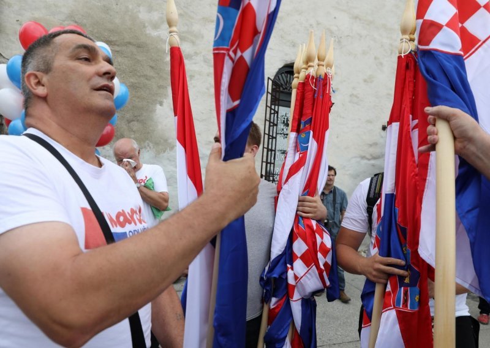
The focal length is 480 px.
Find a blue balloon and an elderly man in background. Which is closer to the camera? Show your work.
Blue balloon: pixel (15, 70), depth ≈ 363.5 cm
Elderly man in background: pixel (144, 179), depth ≈ 426.2 cm
Comparison: 363.5 < 426.2
Answer: blue balloon
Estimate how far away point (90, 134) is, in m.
2.261
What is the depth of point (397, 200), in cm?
261.4
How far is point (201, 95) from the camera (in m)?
6.327
